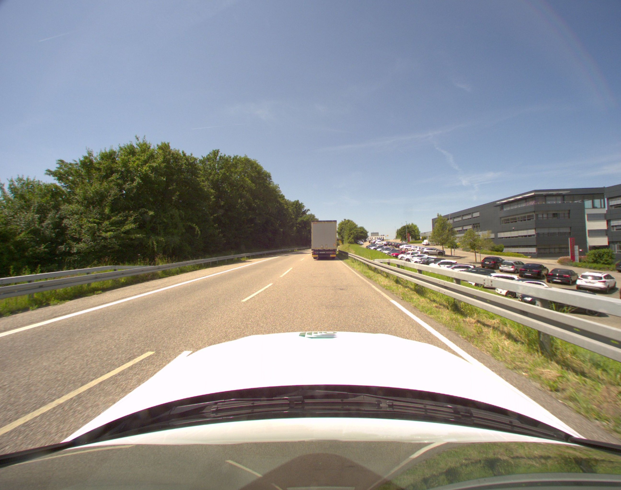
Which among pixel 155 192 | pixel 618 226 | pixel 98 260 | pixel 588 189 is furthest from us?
pixel 588 189

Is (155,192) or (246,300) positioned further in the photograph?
(155,192)

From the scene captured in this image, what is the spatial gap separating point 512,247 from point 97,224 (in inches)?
2765

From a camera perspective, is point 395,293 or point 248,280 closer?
point 395,293

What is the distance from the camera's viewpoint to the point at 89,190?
55.2ft

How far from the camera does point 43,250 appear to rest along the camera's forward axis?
40.9 feet

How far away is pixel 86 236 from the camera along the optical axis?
13789 millimetres

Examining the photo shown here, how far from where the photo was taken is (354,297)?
6.63 metres

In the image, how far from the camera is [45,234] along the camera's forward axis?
13.1 meters

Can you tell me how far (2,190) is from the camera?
13682 millimetres

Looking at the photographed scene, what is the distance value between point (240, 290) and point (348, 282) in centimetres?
412

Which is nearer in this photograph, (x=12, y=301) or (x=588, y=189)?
(x=12, y=301)

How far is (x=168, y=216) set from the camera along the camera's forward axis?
764 inches

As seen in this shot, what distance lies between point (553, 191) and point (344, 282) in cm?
6420

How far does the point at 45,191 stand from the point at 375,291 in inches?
857

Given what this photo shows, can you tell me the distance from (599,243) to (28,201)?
86533 millimetres

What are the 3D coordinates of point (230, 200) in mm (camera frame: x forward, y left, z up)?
(31286, 11406, 5735)

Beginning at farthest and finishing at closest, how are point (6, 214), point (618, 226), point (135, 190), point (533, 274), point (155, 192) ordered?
point (618, 226) > point (533, 274) > point (155, 192) > point (135, 190) > point (6, 214)

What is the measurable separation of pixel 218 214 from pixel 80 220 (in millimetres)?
14914

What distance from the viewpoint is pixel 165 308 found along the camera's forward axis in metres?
5.86

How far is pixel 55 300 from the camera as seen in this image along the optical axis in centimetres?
712

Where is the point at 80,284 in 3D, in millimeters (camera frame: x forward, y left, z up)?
(8500, 8565, -1486)

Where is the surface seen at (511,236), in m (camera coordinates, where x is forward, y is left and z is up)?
(52.98, -44.92, 1.69)
